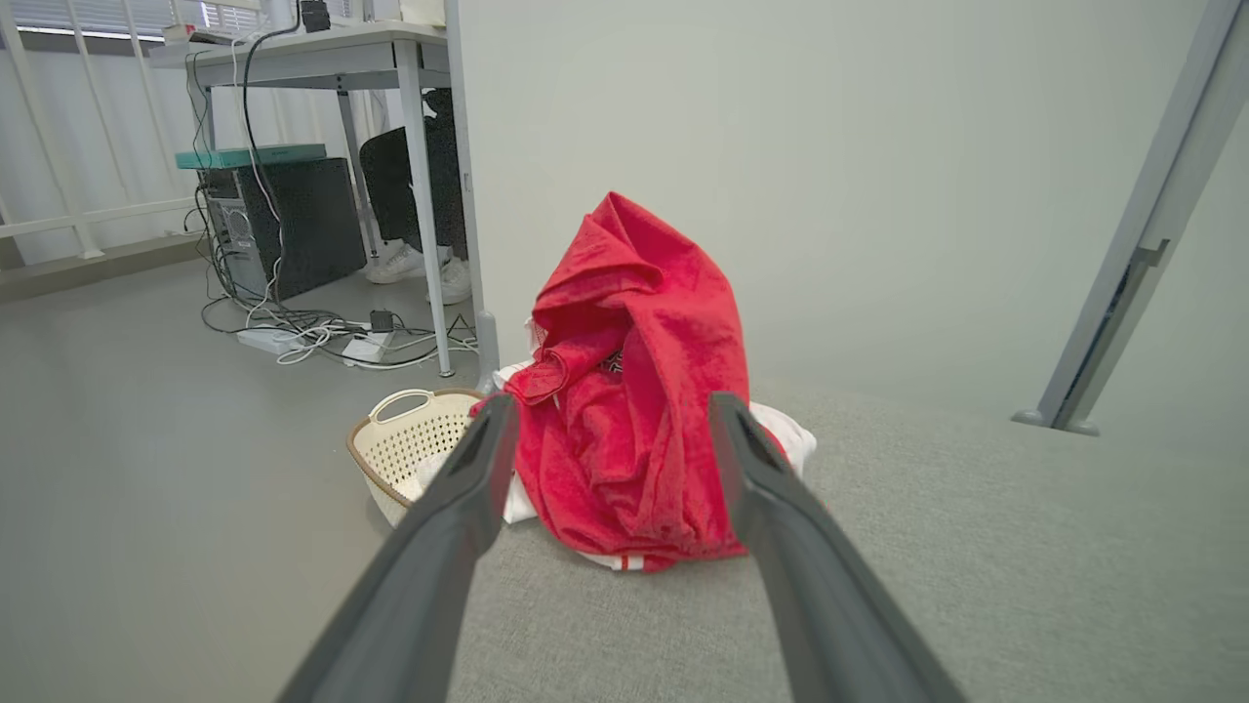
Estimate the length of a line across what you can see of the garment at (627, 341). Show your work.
Actual size ≈ 19.7 cm
Edges: (622, 555), (631, 203)
Size in the image = sqrt((631 - 622)^2 + (555 - 203)^2) = 352 px
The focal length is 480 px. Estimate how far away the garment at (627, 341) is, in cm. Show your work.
Distance from the camera = focal length * actual size / size in the image = 480 * 19.7 / 352 = 26.9 cm
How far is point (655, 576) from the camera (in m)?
0.261
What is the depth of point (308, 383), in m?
1.183
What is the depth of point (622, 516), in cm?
24.7
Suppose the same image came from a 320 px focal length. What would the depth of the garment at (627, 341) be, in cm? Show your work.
Distance from the camera = focal length * actual size / size in the image = 320 * 19.7 / 352 = 17.9 cm
